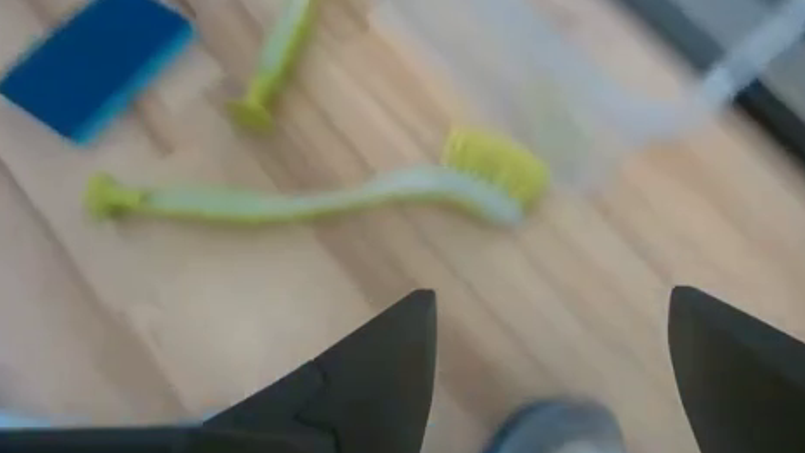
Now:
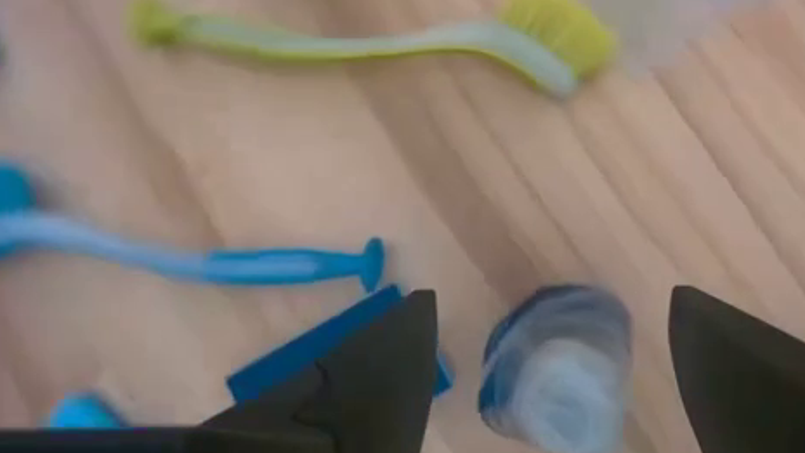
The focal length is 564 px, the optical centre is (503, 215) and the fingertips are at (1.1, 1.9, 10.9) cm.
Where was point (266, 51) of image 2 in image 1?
[225, 214]
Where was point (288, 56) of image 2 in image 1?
[248, 217]
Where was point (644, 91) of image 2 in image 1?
[580, 213]
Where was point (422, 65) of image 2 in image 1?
[379, 213]
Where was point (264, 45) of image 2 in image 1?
[223, 209]
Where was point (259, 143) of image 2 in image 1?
[219, 303]
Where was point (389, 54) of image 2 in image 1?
[346, 206]
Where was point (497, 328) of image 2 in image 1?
out of view
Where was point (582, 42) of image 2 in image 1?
[520, 177]
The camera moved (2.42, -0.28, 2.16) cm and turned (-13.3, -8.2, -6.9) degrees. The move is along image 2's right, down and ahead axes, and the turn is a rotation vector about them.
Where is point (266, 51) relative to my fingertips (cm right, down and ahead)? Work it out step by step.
Match in image 1: (225, 214)
Lens distortion: small
Corrected for the turn = (225, 214) rotated by (13.3, 8.2, 6.9) degrees = (322, 56)
Parallax in x = 322 - 266 = 56 px
Pixels from centre = 322 - 503 = -181 px
Depth = (focal length * move right - pixels from centre * move ahead) / parallax = (564 * 2.42 - (-181) * 2.16) / 56 = (1364.88 - (-390.96)) / 56 = 1755.84 / 56 = 31.4 cm
Right of the camera = (x - centre x) * depth / focal length = (266 - 503) * 31.4 / 564 = -13.2 cm
Down from the camera = (y - centre y) * depth / focal length = (51 - 215) * 31.4 / 564 = -9.1 cm
Offset = (right, down, depth) - fingertips = (-13.2, -9.1, 31.4) - (1.1, 1.9, 10.9) = (-14.3, -11.0, 20.5) cm
Is that point where the fingertips would close? no
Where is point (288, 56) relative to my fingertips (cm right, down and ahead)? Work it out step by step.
Match in image 1: (248, 217)
Lens distortion: small
Corrected for the turn = (248, 217) rotated by (13.3, 8.2, 6.9) degrees = (343, 62)
Parallax in x = 343 - 288 = 55 px
Pixels from centre = 343 - 503 = -160 px
Depth = (focal length * move right - pixels from centre * move ahead) / parallax = (564 * 2.42 - (-160) * 2.16) / 55 = (1364.88 - (-345.6)) / 55 = 1710.48 / 55 = 31.1 cm
Right of the camera = (x - centre x) * depth / focal length = (288 - 503) * 31.1 / 564 = -11.9 cm
Down from the camera = (y - centre y) * depth / focal length = (56 - 215) * 31.1 / 564 = -8.8 cm
Offset = (right, down, depth) - fingertips = (-11.9, -8.8, 31.1) - (1.1, 1.9, 10.9) = (-13.0, -10.7, 20.2) cm
Is that point where the fingertips would close? no
